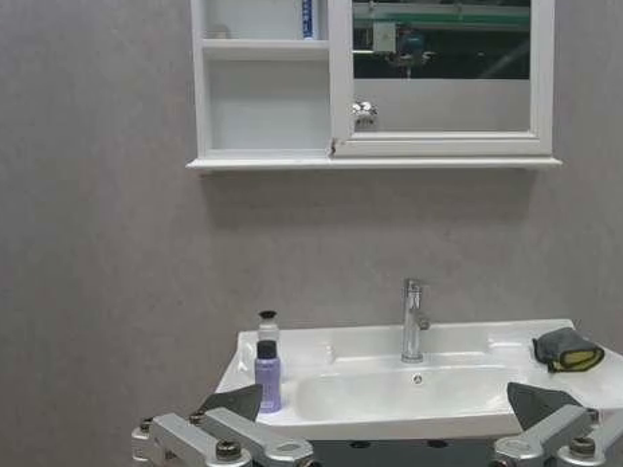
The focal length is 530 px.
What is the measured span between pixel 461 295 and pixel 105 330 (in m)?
0.83

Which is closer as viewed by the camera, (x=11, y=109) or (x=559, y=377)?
(x=559, y=377)

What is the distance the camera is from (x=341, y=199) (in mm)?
1218

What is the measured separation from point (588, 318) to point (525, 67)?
623 millimetres

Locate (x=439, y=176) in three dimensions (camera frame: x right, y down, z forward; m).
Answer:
(0.301, -0.133, 1.215)

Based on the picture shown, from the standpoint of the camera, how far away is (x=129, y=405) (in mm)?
1241

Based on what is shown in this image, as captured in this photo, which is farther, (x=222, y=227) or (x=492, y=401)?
(x=222, y=227)

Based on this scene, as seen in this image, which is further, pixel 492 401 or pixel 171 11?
pixel 171 11

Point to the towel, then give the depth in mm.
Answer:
(568, 350), 1046 mm

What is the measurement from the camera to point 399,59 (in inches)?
44.25

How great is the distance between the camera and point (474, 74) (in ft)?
3.71

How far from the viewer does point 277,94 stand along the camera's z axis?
1.21 meters

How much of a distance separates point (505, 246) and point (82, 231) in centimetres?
97.5

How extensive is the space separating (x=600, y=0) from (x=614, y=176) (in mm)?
408

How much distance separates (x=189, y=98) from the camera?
1207mm

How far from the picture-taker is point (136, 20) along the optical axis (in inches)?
47.25

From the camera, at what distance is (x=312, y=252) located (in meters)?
1.22

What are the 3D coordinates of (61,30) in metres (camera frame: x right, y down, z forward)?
(-0.531, -0.432, 1.200)
